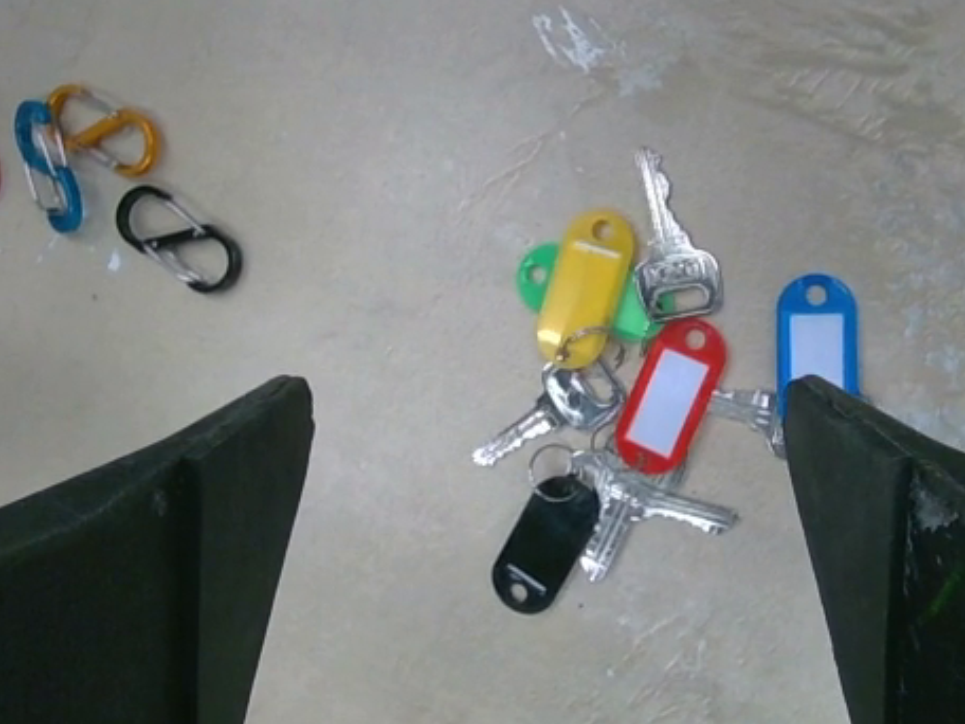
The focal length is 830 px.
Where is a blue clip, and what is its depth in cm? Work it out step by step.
Pixel: (37, 136)
Opposite edges: (26, 103), (69, 231)
Size in pixels = √((69 - 26)² + (231 - 103)²) = 135 px
Actual size ≈ 5.0 cm
Depth = focal length × actual size / size in pixels = 830 × 5.0 / 135 = 30.7 cm
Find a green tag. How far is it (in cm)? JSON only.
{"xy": [633, 327], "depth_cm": 25.1}
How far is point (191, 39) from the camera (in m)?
0.289
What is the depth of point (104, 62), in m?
0.298
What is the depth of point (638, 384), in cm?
25.0
